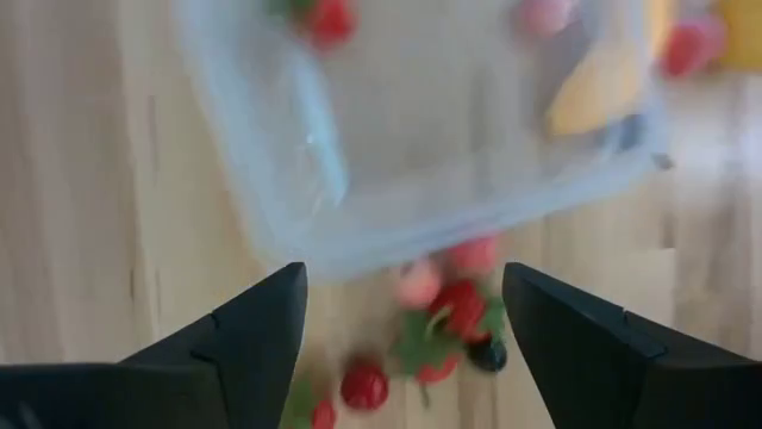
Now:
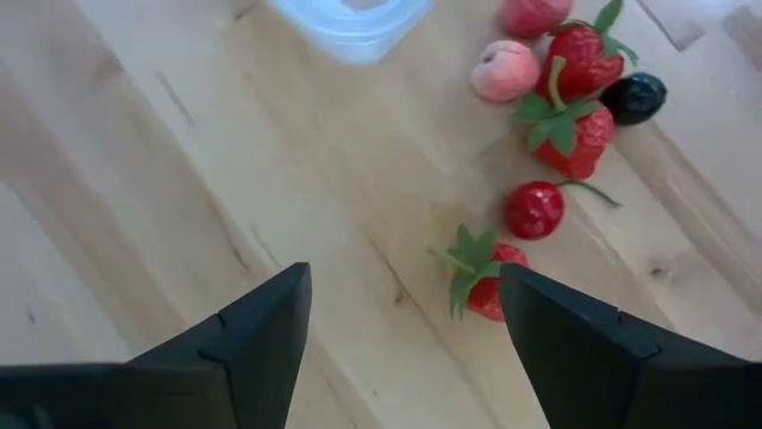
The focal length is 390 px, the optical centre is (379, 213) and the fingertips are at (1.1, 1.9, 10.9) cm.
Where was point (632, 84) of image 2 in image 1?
[489, 349]
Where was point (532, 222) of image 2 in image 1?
[359, 395]
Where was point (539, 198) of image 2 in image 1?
[373, 383]
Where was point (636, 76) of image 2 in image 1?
[494, 346]
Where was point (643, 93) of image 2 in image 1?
[493, 358]
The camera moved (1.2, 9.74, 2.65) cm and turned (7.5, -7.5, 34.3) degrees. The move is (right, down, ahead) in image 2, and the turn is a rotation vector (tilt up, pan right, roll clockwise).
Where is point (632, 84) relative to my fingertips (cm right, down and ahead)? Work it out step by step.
Match in image 1: (489, 349)
Lens distortion: small
Corrected for the turn = (489, 349) rotated by (-7.5, 7.5, -34.3) degrees = (631, 303)
Shift in y = 303 - 84 = 219 px
Pixels from centre = 303 - 213 = 90 px
Depth = (focal length * move down - pixels from centre * move ahead) / shift = (390 * 9.74 - 90 * 2.65) / 219 = (3798.6 - 238.5) / 219 = 3560.1 / 219 = 16.3 cm
Right of the camera ≈ 10.8 cm
Down from the camera ≈ -5.5 cm
Offset = (right, down, depth) - fingertips = (10.8, -5.5, 16.3) - (1.1, 1.9, 10.9) = (9.7, -7.4, 5.4) cm
Would closing now pinch that exact spot? no
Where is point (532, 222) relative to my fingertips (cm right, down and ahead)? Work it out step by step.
Match in image 1: (359, 395)
Lens distortion: small
Corrected for the turn = (359, 395) rotated by (-7.5, 7.5, -34.3) degrees = (540, 425)
Shift in y = 425 - 222 = 203 px
Pixels from centre = 425 - 213 = 212 px
Depth = (focal length * move down - pixels from centre * move ahead) / shift = (390 * 9.74 - 212 * 2.65) / 203 = (3798.6 - 561.8) / 203 = 3236.8 / 203 = 15.9 cm
Right of the camera = (x - centre x) * depth / focal length = (532 - 379) * 15.9 / 390 = 6.2 cm
Down from the camera = (y - centre y) * depth / focal length = (222 - 213) * 15.9 / 390 = 0.4 cm
Offset = (right, down, depth) - fingertips = (6.2, 0.4, 15.9) - (1.1, 1.9, 10.9) = (5.1, -1.5, 5.0) cm
Would closing now pinch that exact spot? no
